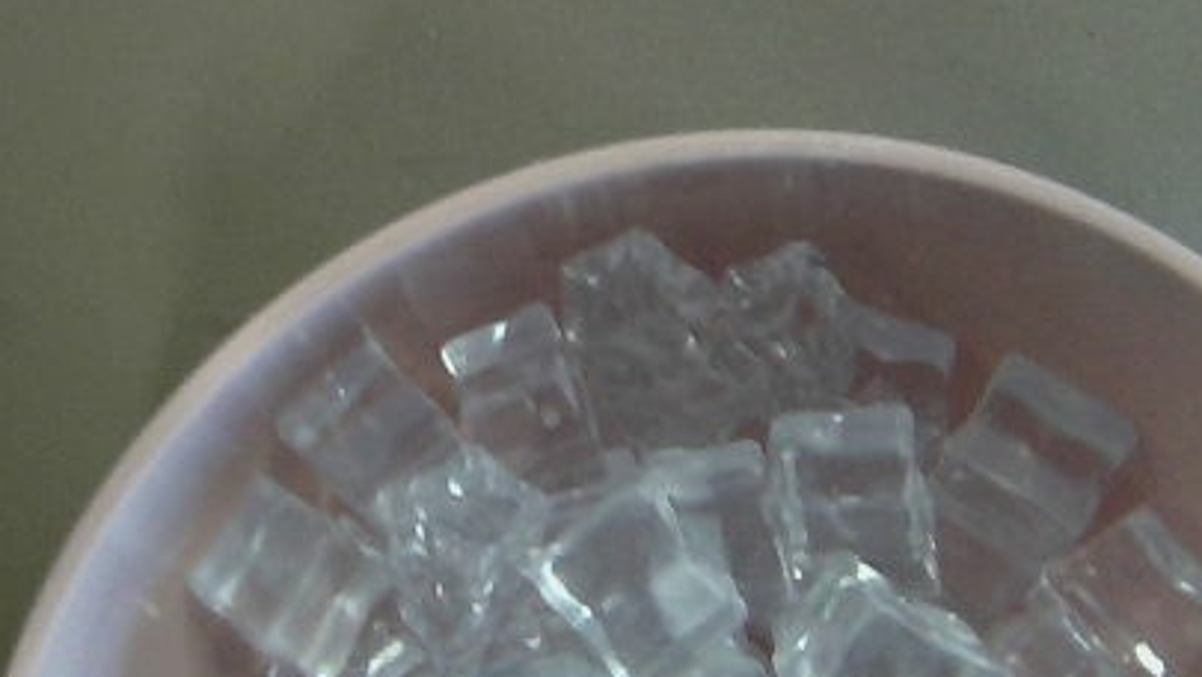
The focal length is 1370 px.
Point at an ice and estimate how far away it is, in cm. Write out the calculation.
Position in the image: (298, 589)
Opposite edges: (221, 533), (359, 632)
Size in pixels = √((359 - 221)² + (632 - 533)²) = 170 px
Physical size ≈ 2.7 cm
Depth = focal length × physical size / size in pixels = 1370 × 2.7 / 170 = 21.8 cm
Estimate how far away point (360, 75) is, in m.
0.273
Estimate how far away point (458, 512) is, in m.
0.217
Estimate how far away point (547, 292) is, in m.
0.222
